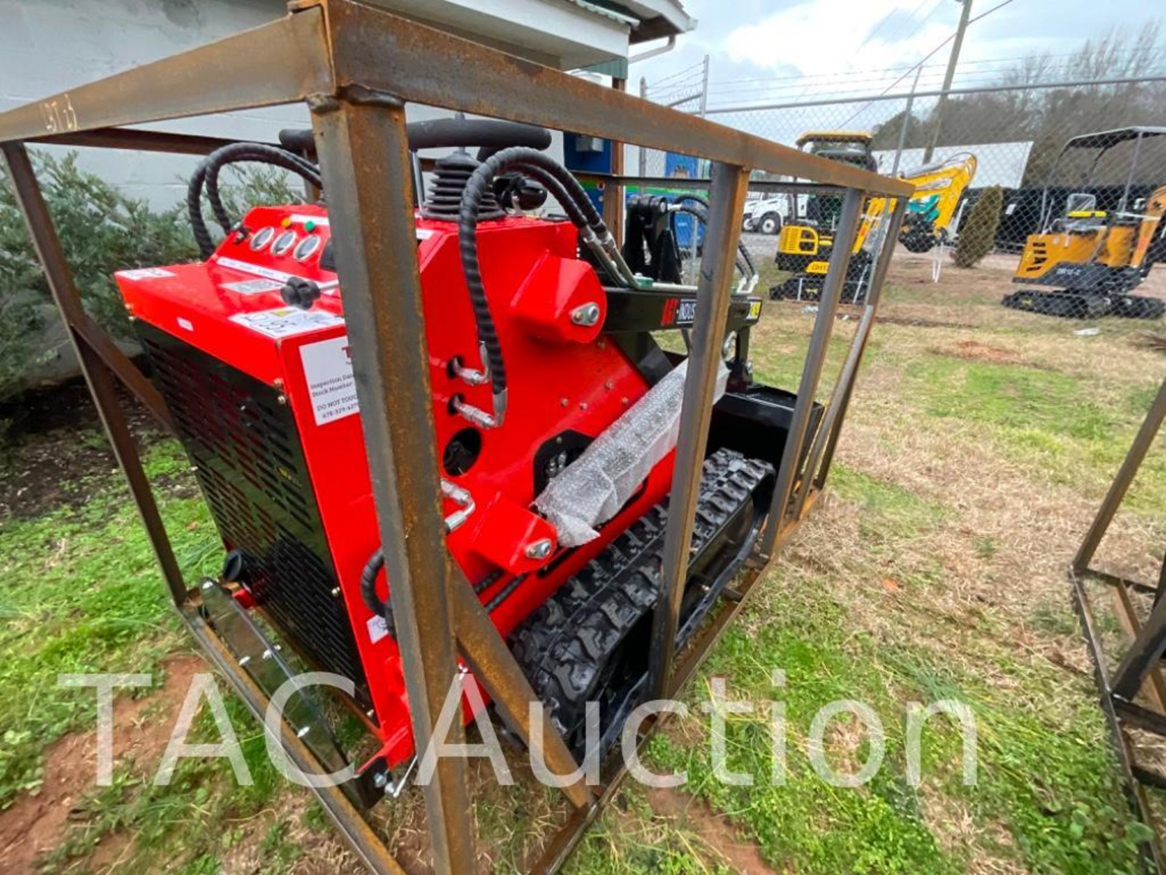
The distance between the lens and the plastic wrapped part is 1.3 metres.
